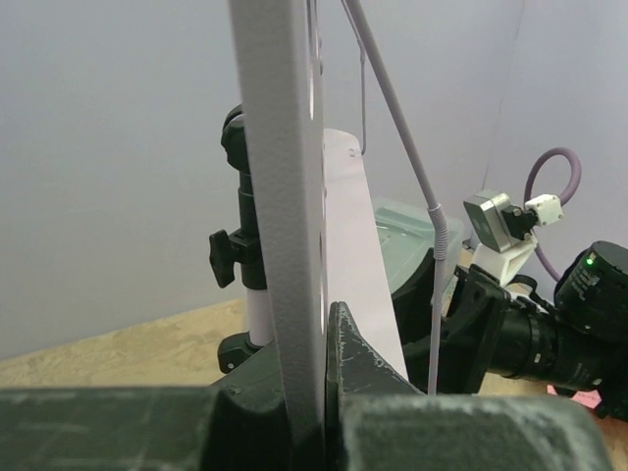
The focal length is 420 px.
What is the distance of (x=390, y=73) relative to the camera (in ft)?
2.674

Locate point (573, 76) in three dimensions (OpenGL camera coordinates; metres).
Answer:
(0.520, 0.320, -0.801)

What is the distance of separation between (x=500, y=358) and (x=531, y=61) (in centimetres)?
81.9

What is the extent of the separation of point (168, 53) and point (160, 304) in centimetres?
43.9

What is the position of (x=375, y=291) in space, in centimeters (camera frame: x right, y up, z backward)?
(3.5, -3.2, -23.5)

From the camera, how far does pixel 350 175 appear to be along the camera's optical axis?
35.8 centimetres

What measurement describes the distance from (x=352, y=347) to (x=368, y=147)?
80.9 centimetres

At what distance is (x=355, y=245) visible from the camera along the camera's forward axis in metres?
0.272

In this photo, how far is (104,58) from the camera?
609 mm

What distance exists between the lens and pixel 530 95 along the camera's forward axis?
0.899m

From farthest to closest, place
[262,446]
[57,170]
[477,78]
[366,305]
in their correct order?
[477,78] > [57,170] > [366,305] > [262,446]

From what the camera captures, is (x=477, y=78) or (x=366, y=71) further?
(x=477, y=78)

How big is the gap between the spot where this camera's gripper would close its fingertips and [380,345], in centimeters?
6.8

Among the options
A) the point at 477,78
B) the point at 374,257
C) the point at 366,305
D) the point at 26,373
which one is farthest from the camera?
the point at 477,78

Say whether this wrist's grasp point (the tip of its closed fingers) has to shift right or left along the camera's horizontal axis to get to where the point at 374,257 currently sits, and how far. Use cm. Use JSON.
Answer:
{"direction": "right", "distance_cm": 3.3}

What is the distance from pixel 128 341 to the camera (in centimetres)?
76.8

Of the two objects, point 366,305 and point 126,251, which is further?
point 126,251

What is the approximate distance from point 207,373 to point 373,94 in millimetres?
590

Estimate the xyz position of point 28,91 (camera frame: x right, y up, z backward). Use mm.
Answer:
(-376, 190, -590)

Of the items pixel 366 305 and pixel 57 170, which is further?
pixel 57 170

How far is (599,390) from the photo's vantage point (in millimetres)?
319

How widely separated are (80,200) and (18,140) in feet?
0.368

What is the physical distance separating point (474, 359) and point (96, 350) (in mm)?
682

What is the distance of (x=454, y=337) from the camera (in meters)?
0.273

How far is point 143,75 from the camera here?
25.14 inches

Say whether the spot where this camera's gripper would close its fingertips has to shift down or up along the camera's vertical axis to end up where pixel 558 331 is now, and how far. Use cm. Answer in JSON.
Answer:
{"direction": "down", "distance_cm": 4.8}

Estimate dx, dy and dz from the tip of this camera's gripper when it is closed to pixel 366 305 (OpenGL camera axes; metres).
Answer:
(0.023, -0.012, -0.077)
